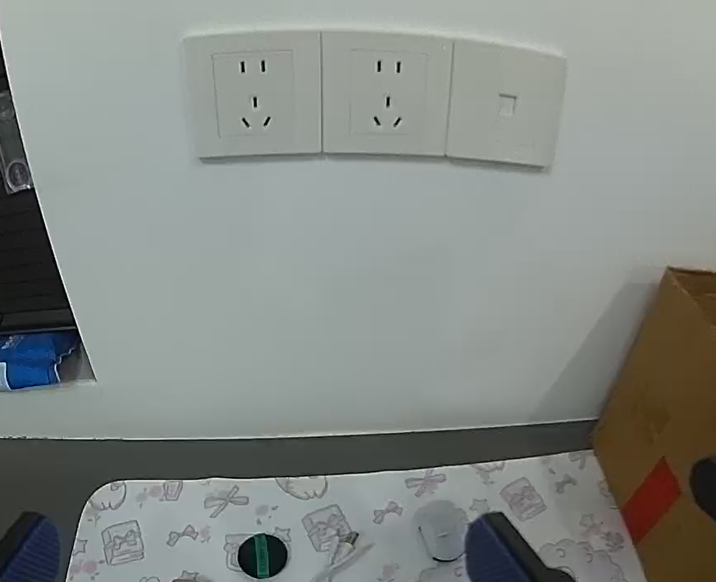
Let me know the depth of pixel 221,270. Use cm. Along the camera's viewing axis, pixel 221,270 is 37.6 cm out.
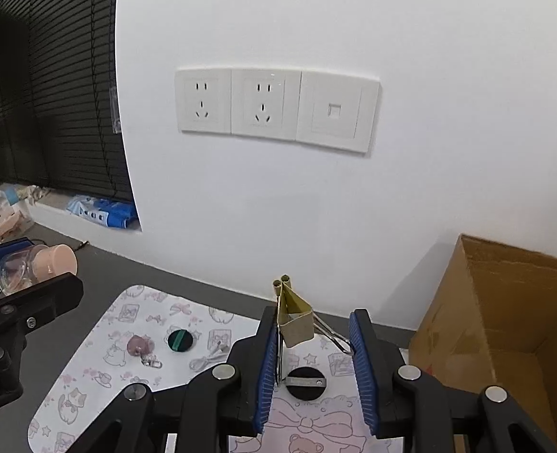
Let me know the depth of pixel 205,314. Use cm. Along the camera's viewing axis, pixel 205,314 is 48.3 cm out.
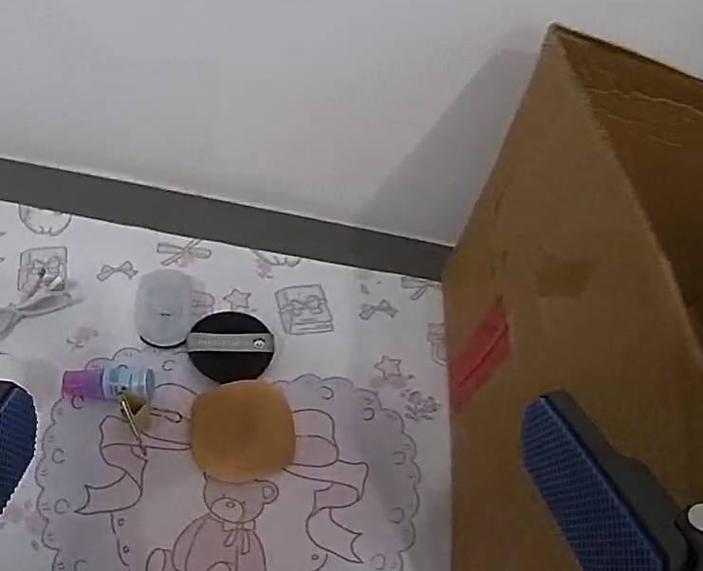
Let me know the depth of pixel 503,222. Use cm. Along the camera's viewing axis, pixel 503,222 is 35.2 cm out.
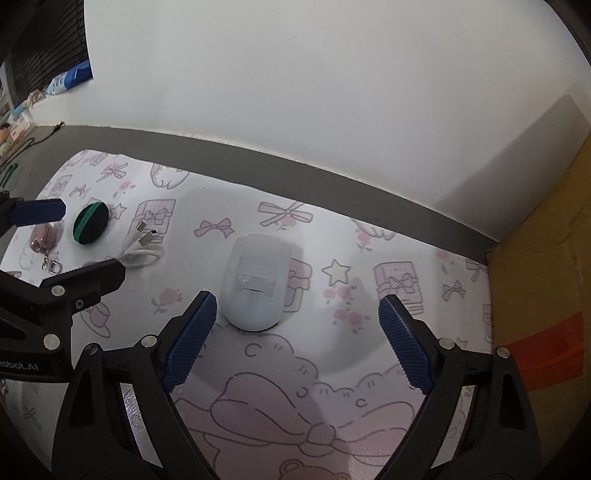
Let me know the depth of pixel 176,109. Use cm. Along the camera's viewing axis, pixel 176,109 is 19.0 cm out.
